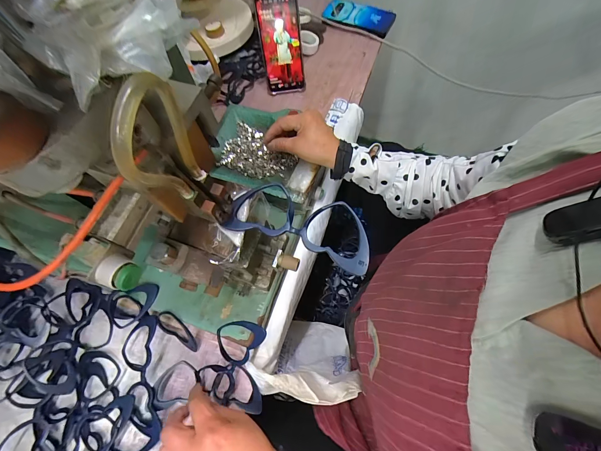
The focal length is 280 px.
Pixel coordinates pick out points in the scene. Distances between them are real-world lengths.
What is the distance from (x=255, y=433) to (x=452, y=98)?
1.19 m

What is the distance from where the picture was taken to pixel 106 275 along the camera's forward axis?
188 mm

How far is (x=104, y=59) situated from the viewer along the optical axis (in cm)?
12.6

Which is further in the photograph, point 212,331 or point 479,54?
point 479,54

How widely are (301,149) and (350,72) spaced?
0.33 metres

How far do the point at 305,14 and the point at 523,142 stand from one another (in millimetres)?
622

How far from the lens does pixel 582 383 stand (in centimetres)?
14.7

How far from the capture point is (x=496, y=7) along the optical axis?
71.8cm

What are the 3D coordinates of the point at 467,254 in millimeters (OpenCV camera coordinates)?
(143, 25, 244)

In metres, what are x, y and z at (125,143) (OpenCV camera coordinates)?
(-0.085, -0.040, 0.138)

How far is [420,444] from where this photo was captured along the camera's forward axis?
203 mm

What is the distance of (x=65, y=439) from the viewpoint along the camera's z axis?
14.95 inches

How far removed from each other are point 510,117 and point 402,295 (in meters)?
1.08

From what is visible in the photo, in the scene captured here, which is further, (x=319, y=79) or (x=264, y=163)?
(x=319, y=79)

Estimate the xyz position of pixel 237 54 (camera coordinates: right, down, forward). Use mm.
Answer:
(-142, -384, 638)

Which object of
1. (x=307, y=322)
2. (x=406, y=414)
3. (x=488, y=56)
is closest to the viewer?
(x=406, y=414)

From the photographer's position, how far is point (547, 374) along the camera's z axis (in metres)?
0.16

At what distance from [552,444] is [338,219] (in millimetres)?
830

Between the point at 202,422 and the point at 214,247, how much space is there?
0.593 ft

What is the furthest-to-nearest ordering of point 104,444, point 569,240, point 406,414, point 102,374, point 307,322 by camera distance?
point 307,322, point 102,374, point 104,444, point 406,414, point 569,240

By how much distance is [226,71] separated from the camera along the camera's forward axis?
2.087 feet

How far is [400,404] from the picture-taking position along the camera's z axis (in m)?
0.23

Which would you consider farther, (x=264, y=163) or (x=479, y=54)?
(x=479, y=54)
